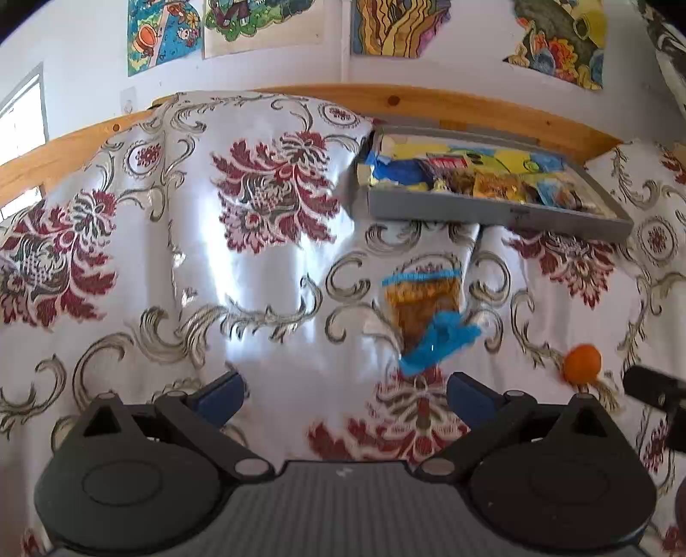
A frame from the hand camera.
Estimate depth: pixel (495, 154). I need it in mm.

459 mm

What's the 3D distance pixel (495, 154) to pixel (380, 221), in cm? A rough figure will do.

29 cm

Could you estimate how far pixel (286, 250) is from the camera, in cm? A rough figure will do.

29 cm

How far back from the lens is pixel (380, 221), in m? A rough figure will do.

0.35 m

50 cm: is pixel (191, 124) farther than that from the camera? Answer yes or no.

No

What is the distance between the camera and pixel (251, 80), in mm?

512 mm

